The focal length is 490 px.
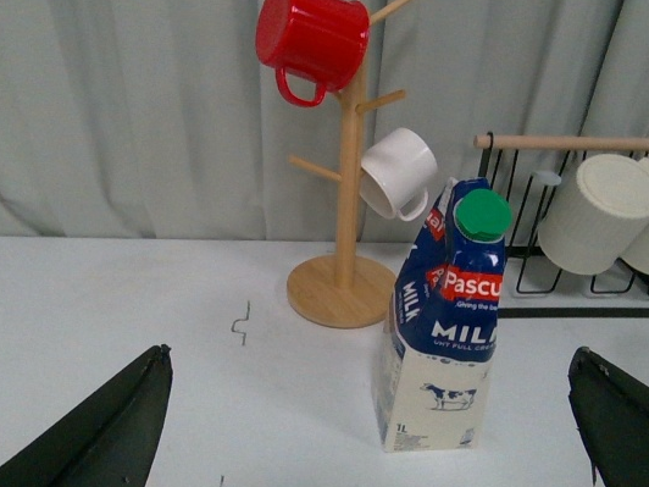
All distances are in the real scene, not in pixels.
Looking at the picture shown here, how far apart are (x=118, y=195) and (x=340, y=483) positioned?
1.410 ft

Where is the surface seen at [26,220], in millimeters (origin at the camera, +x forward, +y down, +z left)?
(624, -30, 389)

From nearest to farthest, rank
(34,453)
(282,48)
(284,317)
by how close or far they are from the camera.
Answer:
1. (34,453)
2. (282,48)
3. (284,317)

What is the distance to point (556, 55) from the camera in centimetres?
49.8

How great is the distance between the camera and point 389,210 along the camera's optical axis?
0.500m

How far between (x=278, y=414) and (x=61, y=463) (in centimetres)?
35.7

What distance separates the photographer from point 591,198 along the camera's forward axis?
0.430 m

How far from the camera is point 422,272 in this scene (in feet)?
1.137

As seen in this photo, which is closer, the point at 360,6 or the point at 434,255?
the point at 434,255

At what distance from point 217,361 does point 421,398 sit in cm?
20.5

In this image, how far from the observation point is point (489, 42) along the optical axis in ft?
1.628

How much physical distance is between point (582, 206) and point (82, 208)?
1.831ft

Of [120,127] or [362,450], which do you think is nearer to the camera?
[362,450]

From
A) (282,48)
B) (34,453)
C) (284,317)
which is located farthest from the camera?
(284,317)

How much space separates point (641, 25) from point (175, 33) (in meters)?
0.461

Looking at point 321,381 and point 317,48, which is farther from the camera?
point 321,381

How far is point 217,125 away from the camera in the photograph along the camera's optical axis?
53.6cm

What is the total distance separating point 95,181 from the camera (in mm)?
575

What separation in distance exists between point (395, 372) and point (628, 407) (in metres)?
0.267

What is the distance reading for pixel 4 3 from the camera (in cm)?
45.1

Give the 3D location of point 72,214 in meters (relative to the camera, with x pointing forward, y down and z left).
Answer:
(0.606, -0.037, 0.317)

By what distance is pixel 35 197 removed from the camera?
59.4 cm

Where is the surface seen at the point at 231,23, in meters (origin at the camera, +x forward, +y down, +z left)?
(0.479, -0.217, 0.092)
